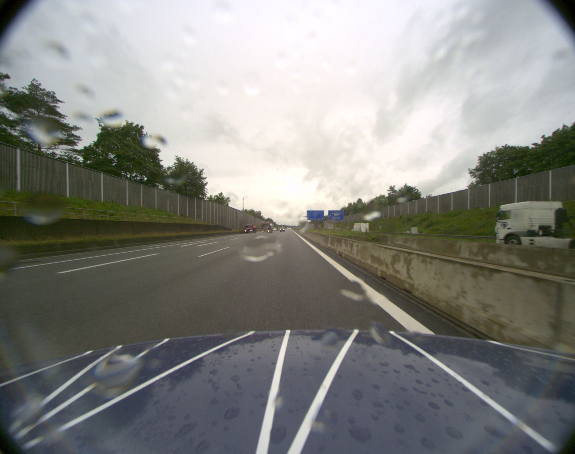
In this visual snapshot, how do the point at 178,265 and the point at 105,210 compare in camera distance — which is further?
the point at 105,210

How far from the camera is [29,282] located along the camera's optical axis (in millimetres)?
7242

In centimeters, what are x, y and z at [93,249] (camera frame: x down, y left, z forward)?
(178, 1738, 1800)

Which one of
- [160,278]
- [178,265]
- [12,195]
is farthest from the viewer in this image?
[12,195]

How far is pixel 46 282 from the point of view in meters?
7.26

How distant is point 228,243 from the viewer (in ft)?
78.3

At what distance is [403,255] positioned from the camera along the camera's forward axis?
10964 mm

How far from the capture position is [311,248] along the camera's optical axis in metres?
15.1

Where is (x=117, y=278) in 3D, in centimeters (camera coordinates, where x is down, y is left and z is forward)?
(182, 637, 751)

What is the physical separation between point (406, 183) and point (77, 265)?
77.4m

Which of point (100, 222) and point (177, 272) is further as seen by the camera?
point (100, 222)

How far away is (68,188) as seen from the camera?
2223 centimetres

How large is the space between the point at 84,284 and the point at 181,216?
123 feet

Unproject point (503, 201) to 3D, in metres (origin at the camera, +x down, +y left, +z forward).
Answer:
(-4.28, -33.36, 31.37)

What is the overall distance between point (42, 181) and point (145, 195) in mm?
14066

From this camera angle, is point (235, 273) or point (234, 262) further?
point (234, 262)

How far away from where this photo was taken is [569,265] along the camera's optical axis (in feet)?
15.9

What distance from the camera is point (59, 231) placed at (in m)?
16.5

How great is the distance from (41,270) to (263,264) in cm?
1072

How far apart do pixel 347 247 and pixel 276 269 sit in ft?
12.0

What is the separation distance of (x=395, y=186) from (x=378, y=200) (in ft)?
31.4

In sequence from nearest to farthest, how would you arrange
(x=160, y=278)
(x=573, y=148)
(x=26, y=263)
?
1. (x=160, y=278)
2. (x=26, y=263)
3. (x=573, y=148)

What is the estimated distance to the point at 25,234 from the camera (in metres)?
14.4
